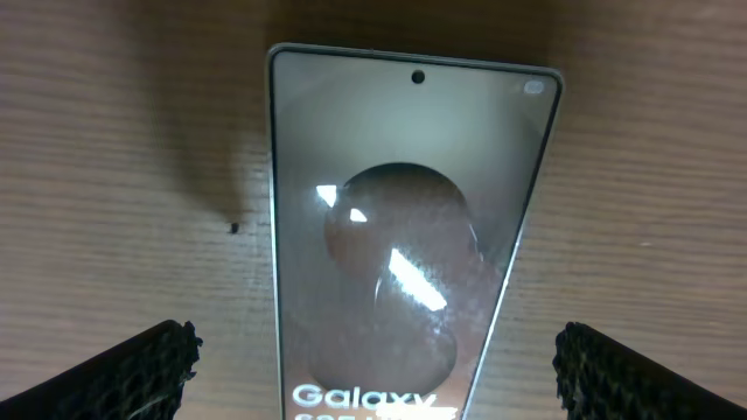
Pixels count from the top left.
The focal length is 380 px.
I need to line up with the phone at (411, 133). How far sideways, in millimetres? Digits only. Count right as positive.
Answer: 10
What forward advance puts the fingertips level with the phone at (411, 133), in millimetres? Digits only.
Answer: 30
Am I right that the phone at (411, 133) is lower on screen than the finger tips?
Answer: no
